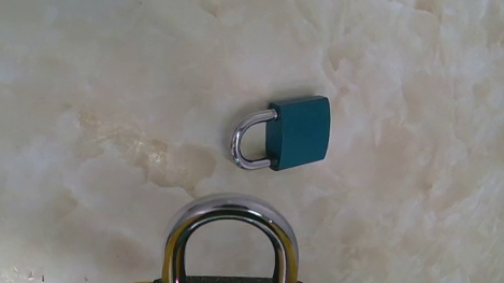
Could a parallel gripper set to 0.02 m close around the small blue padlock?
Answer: No.
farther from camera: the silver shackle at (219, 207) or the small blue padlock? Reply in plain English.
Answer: The small blue padlock is further away.
